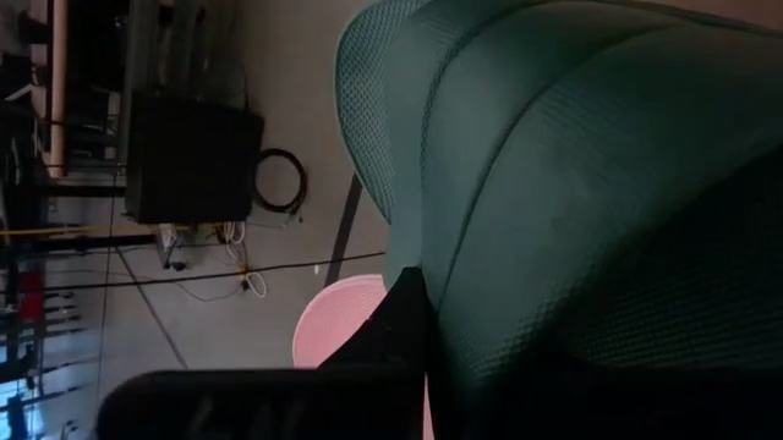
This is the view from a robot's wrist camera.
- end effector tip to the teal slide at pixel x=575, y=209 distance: 5.6 centimetres
